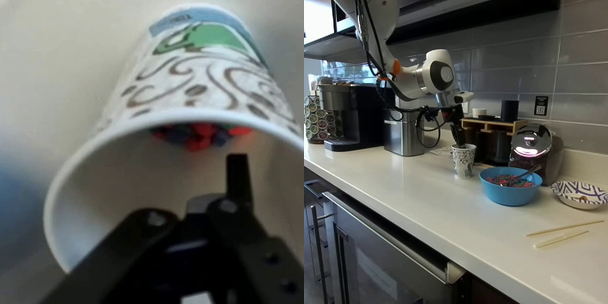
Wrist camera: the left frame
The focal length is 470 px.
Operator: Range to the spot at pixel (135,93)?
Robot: It's 14.8 centimetres away.
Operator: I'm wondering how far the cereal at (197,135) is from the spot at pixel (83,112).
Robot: My estimate is 6.3 centimetres.
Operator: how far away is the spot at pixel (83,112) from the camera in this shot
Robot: About 25.5 centimetres.
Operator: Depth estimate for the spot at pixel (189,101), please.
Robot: Somewhere near 13.0 centimetres.
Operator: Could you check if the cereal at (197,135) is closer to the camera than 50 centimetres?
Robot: Yes.
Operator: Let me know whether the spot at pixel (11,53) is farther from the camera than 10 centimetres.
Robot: Yes.
